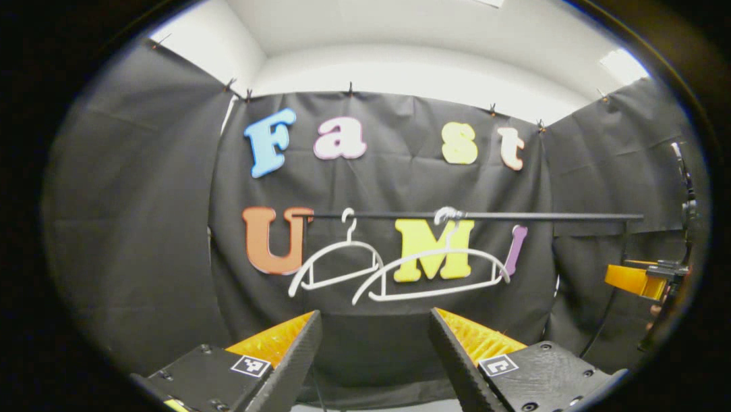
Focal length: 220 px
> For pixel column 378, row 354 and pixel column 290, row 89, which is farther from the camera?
pixel column 290, row 89
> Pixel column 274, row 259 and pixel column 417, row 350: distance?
approximately 771 mm
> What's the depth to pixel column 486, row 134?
approximately 834 mm
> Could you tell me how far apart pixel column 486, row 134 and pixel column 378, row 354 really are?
approximately 1232 mm
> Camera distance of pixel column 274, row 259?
approximately 759 mm
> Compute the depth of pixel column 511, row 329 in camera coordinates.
approximately 710 mm
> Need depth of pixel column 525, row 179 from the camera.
approximately 810 mm
